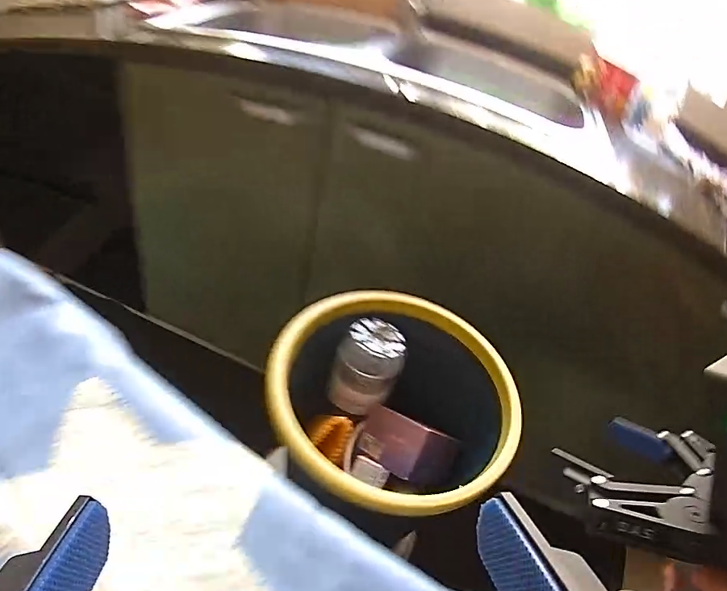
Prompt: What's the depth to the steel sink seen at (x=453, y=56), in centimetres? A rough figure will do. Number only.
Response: 93

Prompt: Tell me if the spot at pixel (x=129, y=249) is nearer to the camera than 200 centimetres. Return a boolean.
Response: True

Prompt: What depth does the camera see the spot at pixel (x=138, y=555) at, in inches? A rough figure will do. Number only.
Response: 9

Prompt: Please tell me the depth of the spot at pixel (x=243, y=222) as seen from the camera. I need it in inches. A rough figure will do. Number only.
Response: 35

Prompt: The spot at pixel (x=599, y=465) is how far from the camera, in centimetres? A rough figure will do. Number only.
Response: 90

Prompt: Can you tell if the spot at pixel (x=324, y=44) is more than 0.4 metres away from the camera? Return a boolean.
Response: True

